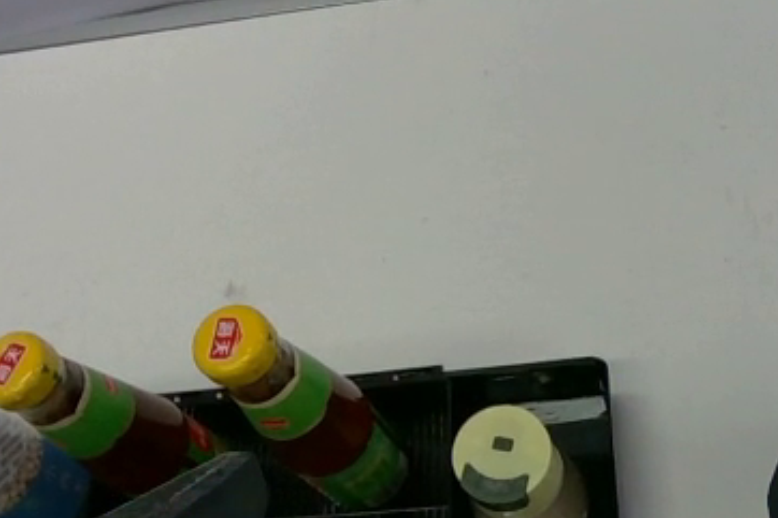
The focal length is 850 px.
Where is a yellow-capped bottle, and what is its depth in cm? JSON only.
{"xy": [325, 430], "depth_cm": 39.5}
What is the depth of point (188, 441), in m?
0.45
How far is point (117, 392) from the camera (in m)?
0.40
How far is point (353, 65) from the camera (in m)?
0.65
